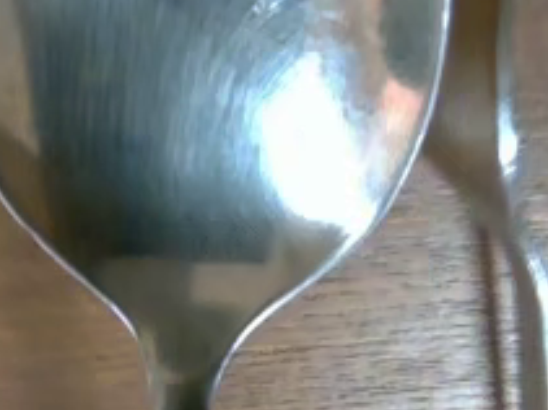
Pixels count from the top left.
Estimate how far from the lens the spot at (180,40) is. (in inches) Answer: 2.9
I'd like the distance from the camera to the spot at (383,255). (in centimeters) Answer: 12.9
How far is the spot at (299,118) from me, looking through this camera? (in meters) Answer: 0.077
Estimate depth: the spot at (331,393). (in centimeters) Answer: 13.7
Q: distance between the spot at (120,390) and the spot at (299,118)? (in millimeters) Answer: 73
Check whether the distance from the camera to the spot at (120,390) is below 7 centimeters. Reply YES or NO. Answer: NO.
